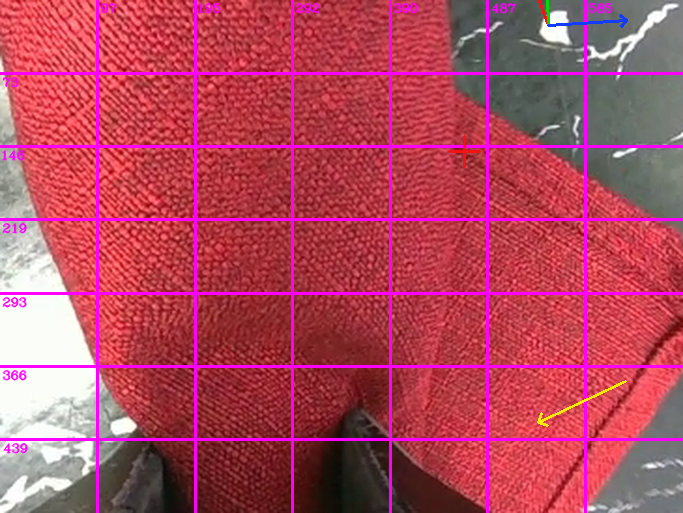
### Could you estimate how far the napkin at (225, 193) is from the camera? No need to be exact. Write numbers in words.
Eleven centimetres.

